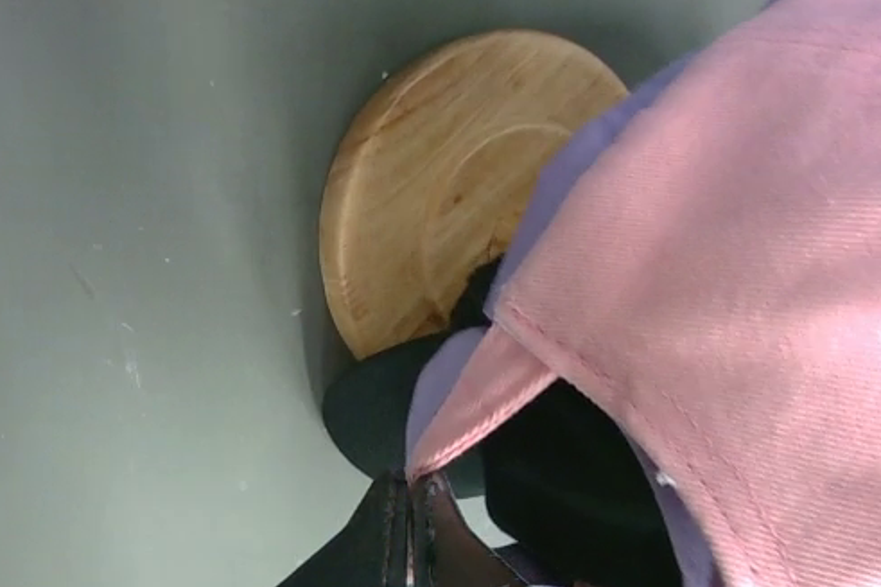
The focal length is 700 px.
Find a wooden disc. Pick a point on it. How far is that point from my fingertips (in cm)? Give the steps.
Where the fingertips would meet: pixel (410, 486), depth ≈ 14.9 cm
Wooden disc: pixel (438, 162), depth ≈ 25.1 cm
Forward = object depth - fingertip depth = 25.1 - 14.9 = 10.2 cm
Right of the fingertips ≈ 1.1 cm
Down from the fingertips ≈ -10.3 cm
Total distance = √(forward² + right² + down²) = √(10.2² + 1.1² + (-10.3)²) = 14.5 cm
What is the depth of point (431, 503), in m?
0.120
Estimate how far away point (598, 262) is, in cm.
13.6
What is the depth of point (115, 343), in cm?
24.3
